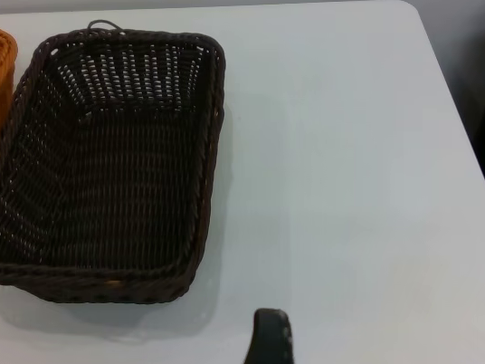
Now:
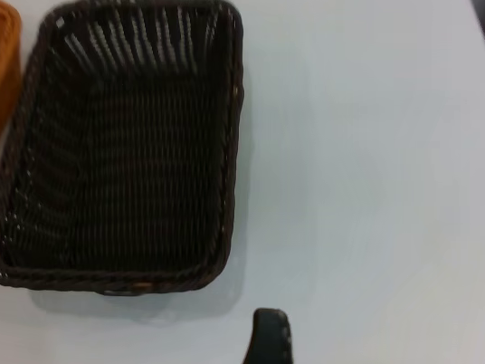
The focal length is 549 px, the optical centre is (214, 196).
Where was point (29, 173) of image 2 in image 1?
[11, 181]
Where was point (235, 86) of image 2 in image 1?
[216, 109]
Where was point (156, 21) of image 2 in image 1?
[145, 54]
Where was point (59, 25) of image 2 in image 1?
[53, 53]
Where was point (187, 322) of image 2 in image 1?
[158, 338]
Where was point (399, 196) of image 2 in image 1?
[371, 225]
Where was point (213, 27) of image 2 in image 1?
[197, 62]
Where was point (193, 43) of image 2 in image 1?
[178, 77]
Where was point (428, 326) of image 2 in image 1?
[400, 348]
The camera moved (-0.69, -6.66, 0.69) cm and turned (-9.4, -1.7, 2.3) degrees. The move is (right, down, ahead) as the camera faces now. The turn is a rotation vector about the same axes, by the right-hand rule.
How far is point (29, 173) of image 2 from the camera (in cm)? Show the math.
Same point in image 1: (11, 181)
Lens distortion: small
Corrected for the turn = (11, 181) rotated by (9.4, 1.7, -2.3) degrees = (24, 98)
Shift in y = 98 - 173 = -75 px
Pixels from centre = 98 - 196 = -98 px
Depth = (focal length * move down - pixels from centre * move ahead) / shift = (549 * (-6.66) - (-98) * 0.69) / (-75) = (-3656.34 - (-67.62)) / (-75) = -3588.72 / (-75) = 47.8 cm
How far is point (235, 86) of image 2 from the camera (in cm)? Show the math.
Same point in image 1: (216, 109)
Lens distortion: small
Corrected for the turn = (216, 109) rotated by (9.4, 1.7, -2.3) degrees = (227, 13)
Shift in y = 13 - 86 = -73 px
Pixels from centre = 13 - 196 = -183 px
Depth = (focal length * move down - pixels from centre * move ahead) / shift = (549 * (-6.66) - (-183) * 0.69) / (-73) = (-3656.34 - (-126.27)) / (-73) = -3530.07 / (-73) = 48.4 cm
